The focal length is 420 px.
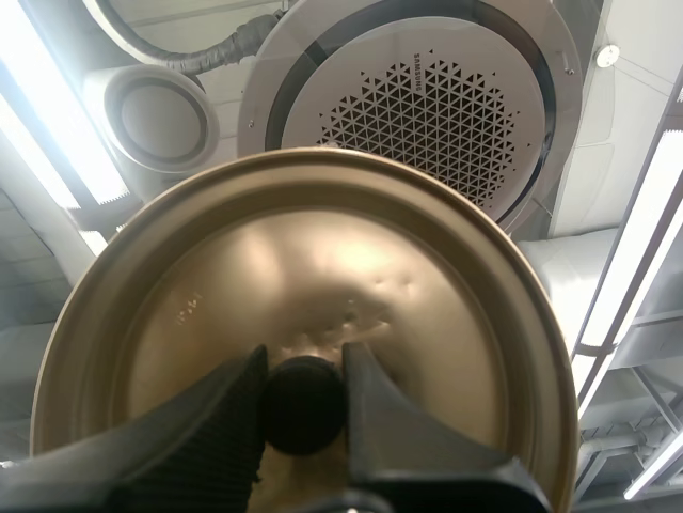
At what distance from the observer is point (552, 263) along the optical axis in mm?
1811

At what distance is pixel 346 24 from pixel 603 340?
1563 millimetres

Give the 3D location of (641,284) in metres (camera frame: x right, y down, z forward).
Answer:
(1.044, 0.104, 1.466)

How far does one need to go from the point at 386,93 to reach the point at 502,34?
0.974 feet

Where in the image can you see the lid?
(320, 266)

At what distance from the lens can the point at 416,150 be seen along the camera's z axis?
1116 mm

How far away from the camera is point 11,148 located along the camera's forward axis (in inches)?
42.54

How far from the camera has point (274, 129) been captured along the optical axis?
1.084 meters

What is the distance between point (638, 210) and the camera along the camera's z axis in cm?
129.9

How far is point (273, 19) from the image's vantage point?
3.429ft

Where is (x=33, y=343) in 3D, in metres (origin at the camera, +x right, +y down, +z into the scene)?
(-1.870, 0.522, 2.433)

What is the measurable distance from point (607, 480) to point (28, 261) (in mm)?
4395

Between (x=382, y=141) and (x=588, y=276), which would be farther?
(x=588, y=276)

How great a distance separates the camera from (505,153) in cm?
115.1

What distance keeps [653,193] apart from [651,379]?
2.240 meters

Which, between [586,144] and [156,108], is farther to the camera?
[586,144]

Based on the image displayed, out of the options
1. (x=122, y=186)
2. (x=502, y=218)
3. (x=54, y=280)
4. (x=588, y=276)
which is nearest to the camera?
(x=122, y=186)

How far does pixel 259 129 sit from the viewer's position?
42.50 inches
